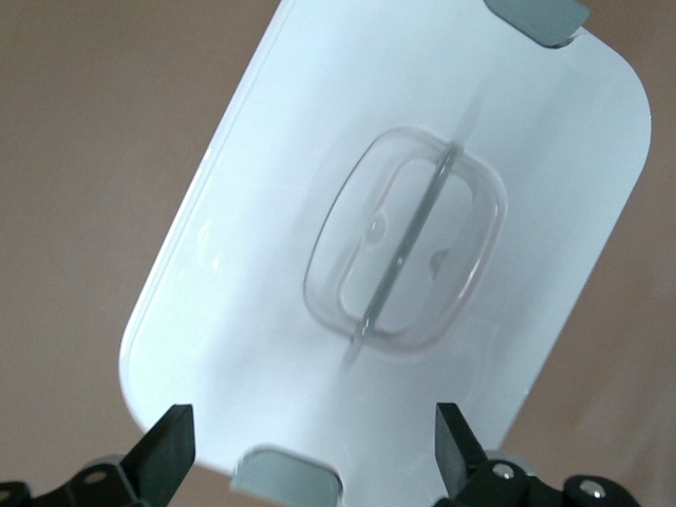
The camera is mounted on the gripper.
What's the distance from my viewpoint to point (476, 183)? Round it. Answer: 24 cm
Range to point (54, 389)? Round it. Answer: 33 cm
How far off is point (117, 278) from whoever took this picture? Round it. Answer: 32 cm
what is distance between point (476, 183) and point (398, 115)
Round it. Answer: 6 cm
